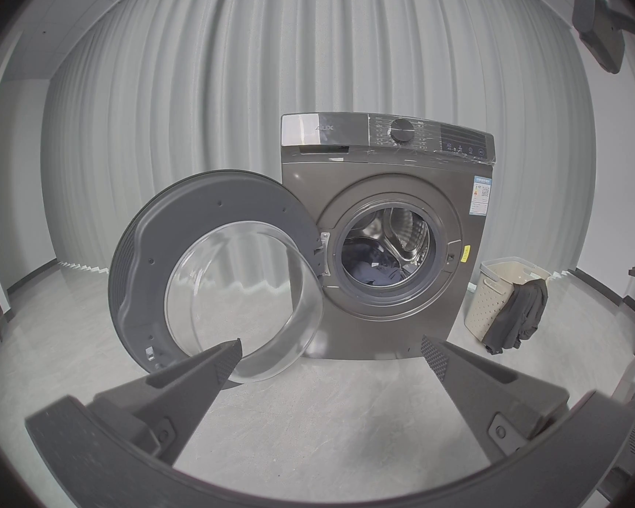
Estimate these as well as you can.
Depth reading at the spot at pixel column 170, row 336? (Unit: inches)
~9.9 inches

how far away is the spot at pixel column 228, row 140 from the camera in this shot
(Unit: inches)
~34.5 inches

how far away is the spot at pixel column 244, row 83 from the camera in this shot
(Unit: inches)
~29.1 inches

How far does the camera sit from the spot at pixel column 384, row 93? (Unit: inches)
~28.5 inches

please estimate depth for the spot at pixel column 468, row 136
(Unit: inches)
~14.1 inches

